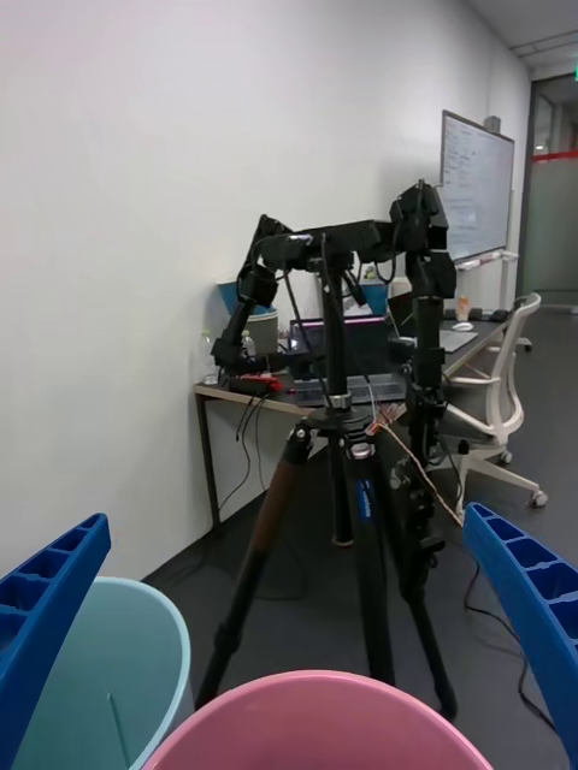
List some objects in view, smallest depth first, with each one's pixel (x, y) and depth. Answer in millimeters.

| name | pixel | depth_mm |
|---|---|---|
| pink plastic cup | [298, 720] | 243 |
| light blue plastic cup | [117, 685] | 330 |
| black tripod | [369, 509] | 707 |
| clear plastic bottle | [208, 372] | 1881 |
| white office chair | [483, 438] | 2013 |
| laptop | [399, 307] | 2247 |
| white computer mouse | [464, 326] | 2374 |
| whiteboard | [477, 163] | 3327 |

